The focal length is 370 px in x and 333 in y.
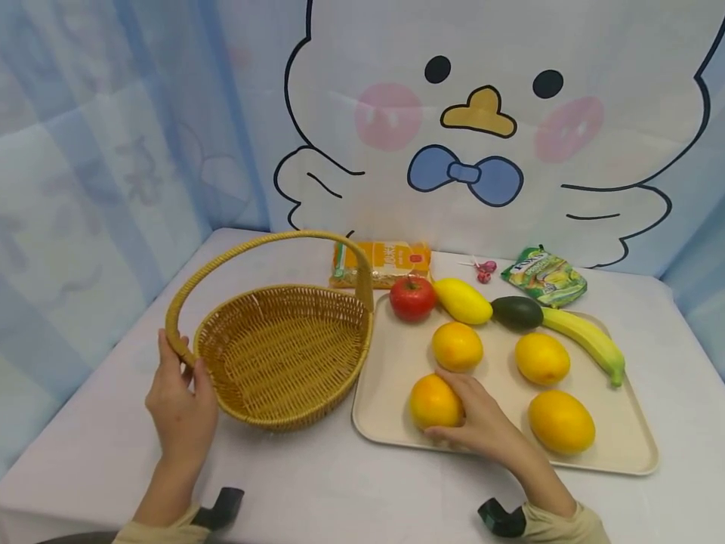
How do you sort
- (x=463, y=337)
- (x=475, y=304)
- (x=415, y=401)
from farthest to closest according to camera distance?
(x=475, y=304) → (x=463, y=337) → (x=415, y=401)

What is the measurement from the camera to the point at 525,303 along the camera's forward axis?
618 millimetres

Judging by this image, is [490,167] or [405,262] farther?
[405,262]

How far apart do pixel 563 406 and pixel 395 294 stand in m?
0.307

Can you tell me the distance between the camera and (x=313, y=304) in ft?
2.144

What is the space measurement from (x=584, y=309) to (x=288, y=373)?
0.561m

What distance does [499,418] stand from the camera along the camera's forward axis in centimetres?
43.2

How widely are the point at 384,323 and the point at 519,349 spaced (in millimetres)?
233

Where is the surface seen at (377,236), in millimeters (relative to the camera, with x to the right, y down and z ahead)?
(35, -87, 818)

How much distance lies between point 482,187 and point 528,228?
152 mm

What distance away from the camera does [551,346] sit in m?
0.528

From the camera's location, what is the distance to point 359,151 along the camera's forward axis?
2.188 ft

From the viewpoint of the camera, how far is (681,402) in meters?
0.518

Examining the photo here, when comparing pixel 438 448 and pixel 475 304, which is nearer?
pixel 438 448

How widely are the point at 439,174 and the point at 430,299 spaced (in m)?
0.267

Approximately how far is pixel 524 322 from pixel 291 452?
1.425ft

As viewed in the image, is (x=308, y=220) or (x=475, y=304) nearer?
(x=475, y=304)

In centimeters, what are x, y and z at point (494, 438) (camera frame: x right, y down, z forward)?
(15.2, 21.2, 40.9)

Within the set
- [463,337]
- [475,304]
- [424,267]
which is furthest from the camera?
[424,267]

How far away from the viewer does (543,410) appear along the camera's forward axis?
470 millimetres

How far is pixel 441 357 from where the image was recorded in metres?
0.553

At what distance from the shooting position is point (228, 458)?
48.4 centimetres

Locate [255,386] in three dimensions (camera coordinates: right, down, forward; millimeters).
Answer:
(-159, 189, 559)
